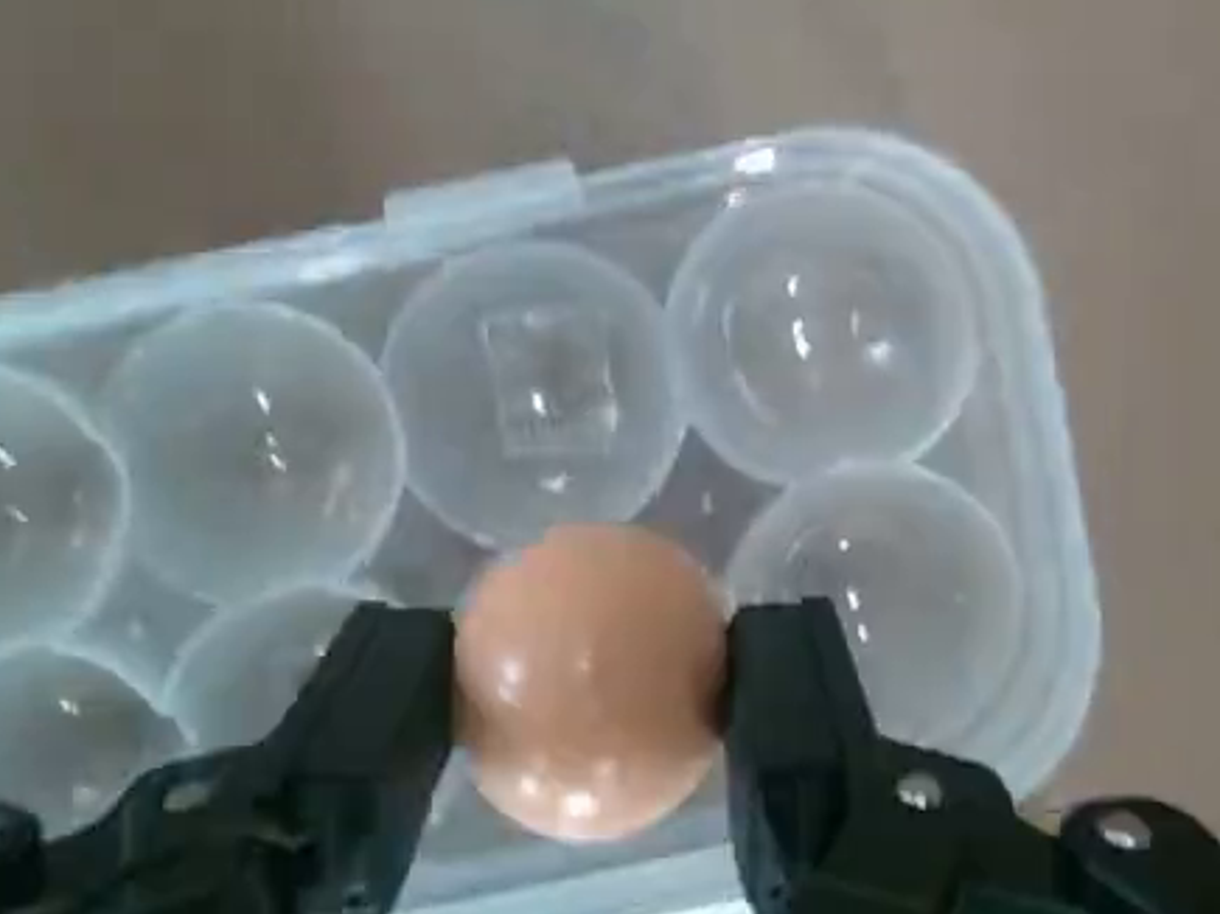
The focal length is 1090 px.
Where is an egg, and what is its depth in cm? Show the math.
Location: (587, 707)
Edge pixels: (591, 525), (591, 839)
Span in pixels = 839 - 525 = 314 px
Real span: about 3.6 cm
Depth = focal length * real span / span in pixels = 1090 * 3.6 / 314 = 12.5 cm
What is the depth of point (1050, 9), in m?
0.201
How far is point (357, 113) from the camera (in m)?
0.201
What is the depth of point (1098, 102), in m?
0.201
